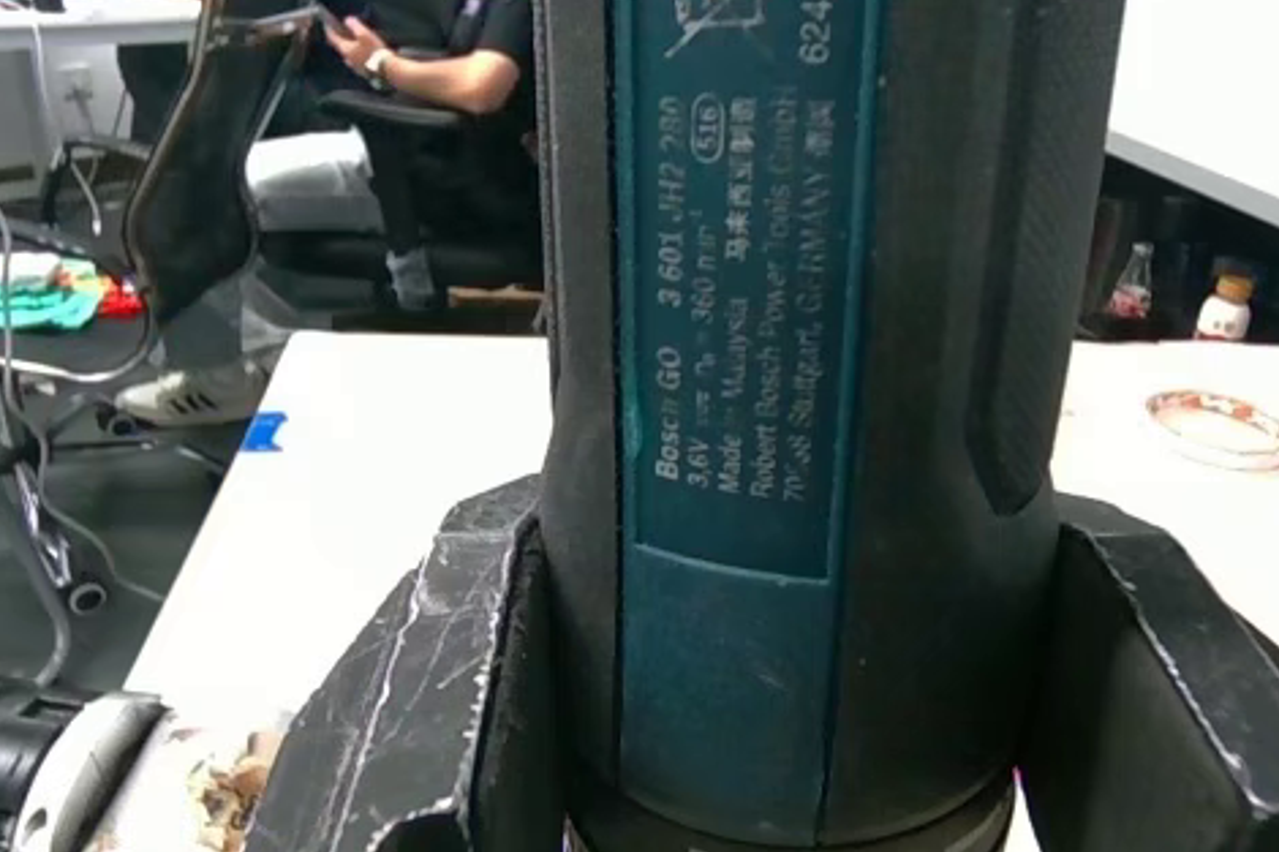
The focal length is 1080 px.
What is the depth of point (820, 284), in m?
0.06
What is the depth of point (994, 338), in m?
0.06
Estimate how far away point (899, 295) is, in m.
0.06
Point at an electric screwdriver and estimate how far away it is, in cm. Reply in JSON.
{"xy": [844, 47], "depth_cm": 5.8}
